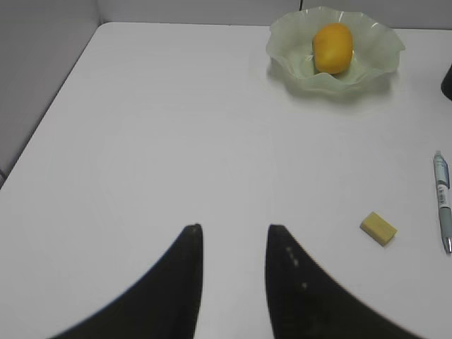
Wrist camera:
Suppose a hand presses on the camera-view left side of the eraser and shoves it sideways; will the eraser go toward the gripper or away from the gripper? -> away from the gripper
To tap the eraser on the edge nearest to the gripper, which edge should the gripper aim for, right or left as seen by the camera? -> left
